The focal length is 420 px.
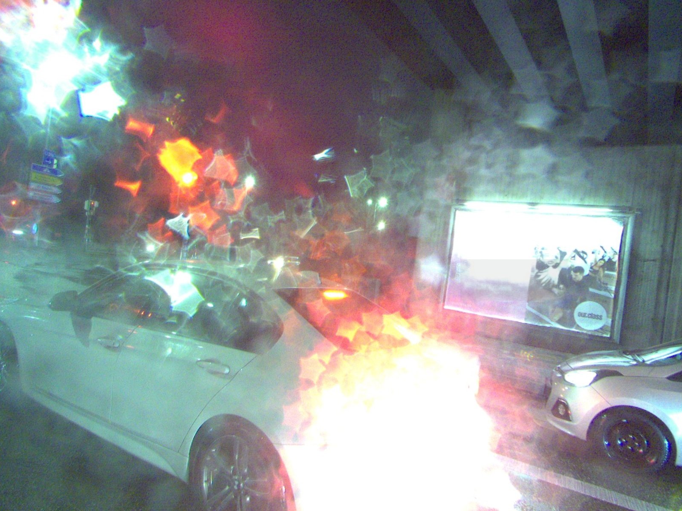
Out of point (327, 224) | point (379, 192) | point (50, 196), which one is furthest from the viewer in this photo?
point (327, 224)

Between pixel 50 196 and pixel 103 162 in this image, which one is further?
pixel 103 162

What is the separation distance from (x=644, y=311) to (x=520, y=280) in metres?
2.46

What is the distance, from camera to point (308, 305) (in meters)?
2.78

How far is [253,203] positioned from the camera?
76.0 m

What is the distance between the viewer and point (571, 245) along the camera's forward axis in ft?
32.0

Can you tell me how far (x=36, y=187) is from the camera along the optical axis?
23612 millimetres

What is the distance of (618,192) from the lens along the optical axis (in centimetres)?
949

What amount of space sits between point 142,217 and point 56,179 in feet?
92.8

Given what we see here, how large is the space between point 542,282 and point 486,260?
1358mm

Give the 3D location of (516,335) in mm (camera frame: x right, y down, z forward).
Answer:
(4198, 1852, 10181)

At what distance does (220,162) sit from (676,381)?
205 ft

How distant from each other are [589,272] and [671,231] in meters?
1.71

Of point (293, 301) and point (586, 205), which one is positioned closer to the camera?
point (293, 301)

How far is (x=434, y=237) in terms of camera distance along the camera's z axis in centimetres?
1126

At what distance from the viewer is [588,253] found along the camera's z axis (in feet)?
31.4

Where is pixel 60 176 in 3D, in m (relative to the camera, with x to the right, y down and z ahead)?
(-16.76, -4.51, 24.61)

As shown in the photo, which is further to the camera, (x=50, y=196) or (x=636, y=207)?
(x=50, y=196)

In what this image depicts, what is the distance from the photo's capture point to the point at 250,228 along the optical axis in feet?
252

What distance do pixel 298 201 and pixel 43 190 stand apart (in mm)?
15615

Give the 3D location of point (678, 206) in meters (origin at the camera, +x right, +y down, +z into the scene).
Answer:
(7.02, -0.97, 9.05)

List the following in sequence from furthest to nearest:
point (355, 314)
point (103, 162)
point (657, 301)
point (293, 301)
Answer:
point (103, 162) > point (657, 301) > point (355, 314) > point (293, 301)

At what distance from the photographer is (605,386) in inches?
163
